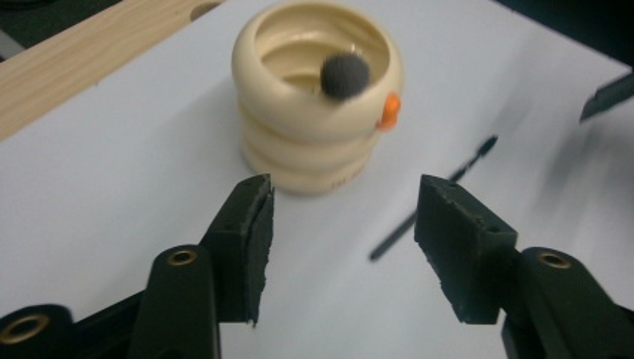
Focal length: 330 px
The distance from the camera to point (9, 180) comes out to 219 millimetres.
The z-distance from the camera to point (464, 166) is 278 millimetres.
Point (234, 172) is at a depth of 245 millimetres.
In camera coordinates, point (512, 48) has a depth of 366 millimetres.
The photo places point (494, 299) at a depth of 74 millimetres.
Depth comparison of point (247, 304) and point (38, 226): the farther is point (38, 226).
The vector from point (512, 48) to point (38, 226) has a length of 467 millimetres.
